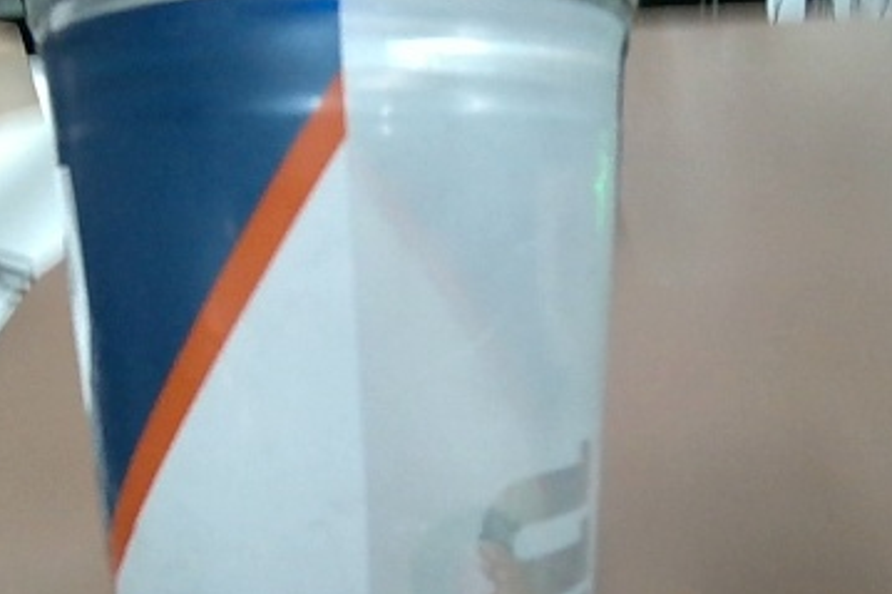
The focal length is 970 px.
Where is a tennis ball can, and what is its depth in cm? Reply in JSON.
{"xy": [341, 466], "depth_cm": 9.6}
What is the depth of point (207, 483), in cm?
9.7
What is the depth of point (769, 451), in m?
0.52
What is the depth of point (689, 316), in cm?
64.5
